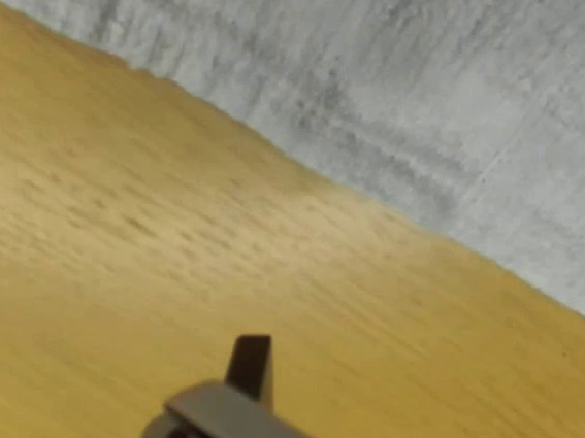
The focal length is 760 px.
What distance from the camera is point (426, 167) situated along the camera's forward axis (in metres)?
0.188

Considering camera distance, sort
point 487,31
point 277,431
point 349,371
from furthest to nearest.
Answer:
point 349,371 > point 487,31 > point 277,431

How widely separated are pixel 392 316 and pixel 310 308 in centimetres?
2.3

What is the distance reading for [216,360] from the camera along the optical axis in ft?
0.742

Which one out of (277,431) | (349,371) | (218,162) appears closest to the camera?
(277,431)

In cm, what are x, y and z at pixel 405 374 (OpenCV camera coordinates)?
(3.3, 4.6, 21.9)

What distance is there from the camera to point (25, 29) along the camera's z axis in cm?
18.9

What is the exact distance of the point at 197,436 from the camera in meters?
0.109

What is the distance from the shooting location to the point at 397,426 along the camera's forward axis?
228mm

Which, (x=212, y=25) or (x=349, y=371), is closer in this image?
(x=212, y=25)

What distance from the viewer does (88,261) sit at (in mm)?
216

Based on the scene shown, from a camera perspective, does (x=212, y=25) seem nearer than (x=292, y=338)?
Yes

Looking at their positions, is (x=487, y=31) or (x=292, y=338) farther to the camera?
(x=292, y=338)

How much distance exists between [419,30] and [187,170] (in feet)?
0.228

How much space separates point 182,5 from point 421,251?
0.283 feet

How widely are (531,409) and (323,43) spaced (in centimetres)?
12.3

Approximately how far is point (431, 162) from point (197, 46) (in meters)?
0.063

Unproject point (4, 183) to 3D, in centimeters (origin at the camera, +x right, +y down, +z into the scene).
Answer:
(-7.7, -0.9, 20.8)

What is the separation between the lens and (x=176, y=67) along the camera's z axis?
18.5cm

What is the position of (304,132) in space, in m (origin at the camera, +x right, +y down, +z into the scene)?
(0.003, -0.021, 0.189)

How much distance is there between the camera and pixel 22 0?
17.4 cm

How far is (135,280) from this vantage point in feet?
0.712
